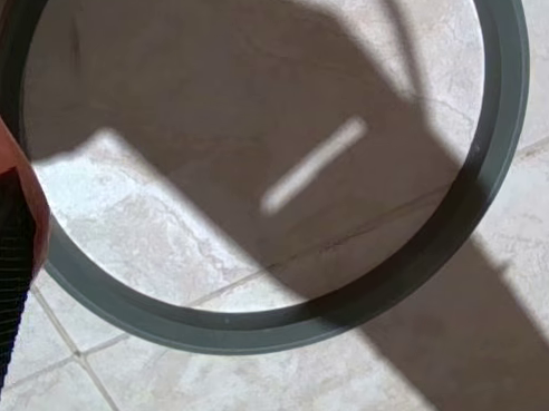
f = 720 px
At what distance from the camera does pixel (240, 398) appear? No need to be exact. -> 17 inches
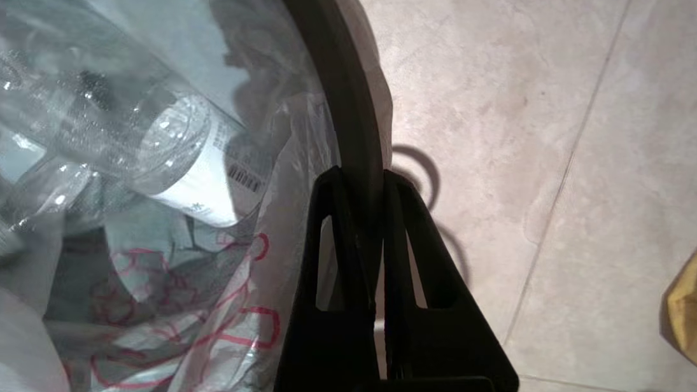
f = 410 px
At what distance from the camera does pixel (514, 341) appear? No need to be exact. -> 18 inches
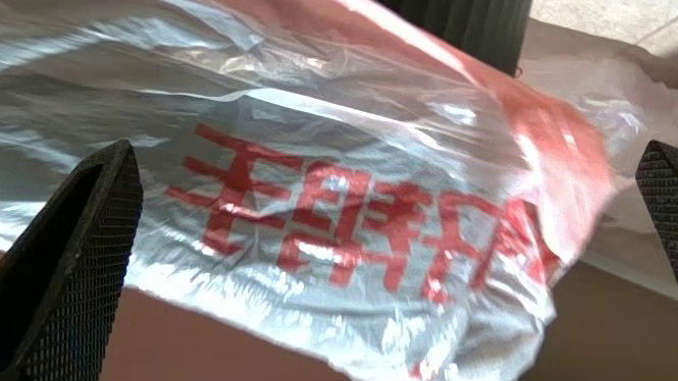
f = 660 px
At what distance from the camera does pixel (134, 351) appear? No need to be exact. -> 30 inches
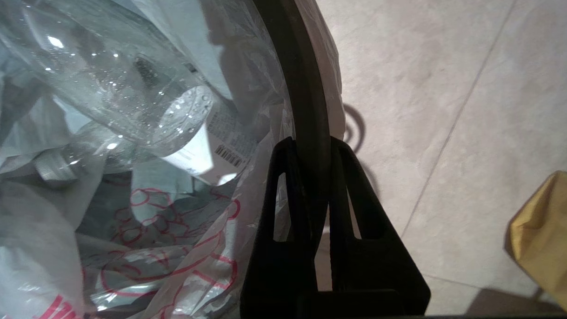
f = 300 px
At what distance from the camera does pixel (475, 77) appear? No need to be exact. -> 15 inches
